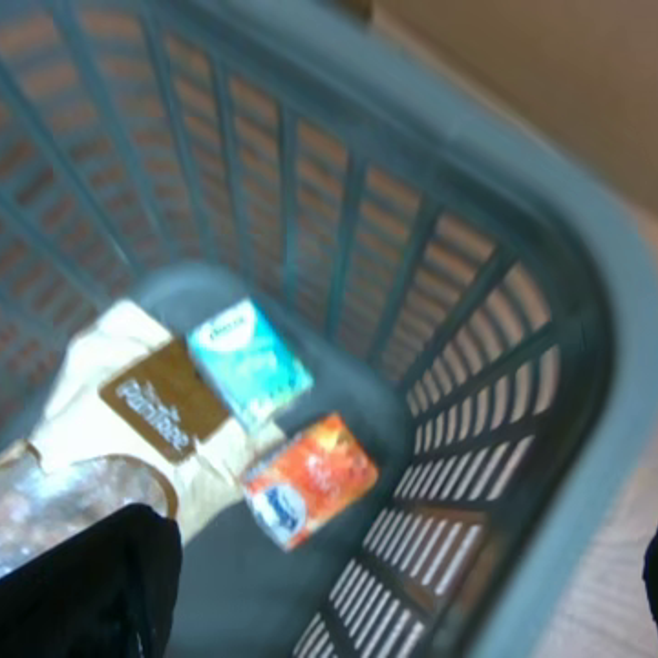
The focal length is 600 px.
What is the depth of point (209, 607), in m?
0.364
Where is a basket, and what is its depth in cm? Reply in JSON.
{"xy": [181, 154], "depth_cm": 31.3}
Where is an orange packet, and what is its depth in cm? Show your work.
Pixel: (317, 476)
Edge pixels: (256, 520), (359, 446)
Apparent size = sqrt((359 - 256)^2 + (520 - 446)^2) = 127 px
Actual size ≈ 7.7 cm
Depth = focal length * actual size / apparent size = 600 * 7.7 / 127 = 36.4 cm
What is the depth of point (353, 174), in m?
0.244
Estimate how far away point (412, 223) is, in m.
0.248
